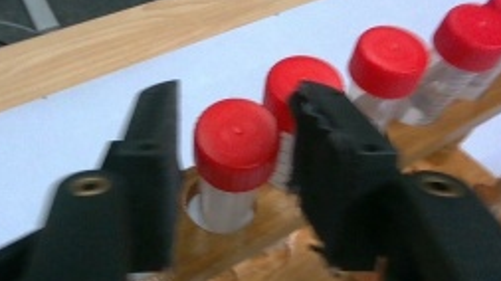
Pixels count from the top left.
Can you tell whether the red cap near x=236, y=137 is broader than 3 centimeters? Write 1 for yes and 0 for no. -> 0
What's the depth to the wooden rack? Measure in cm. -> 19.3 centimeters
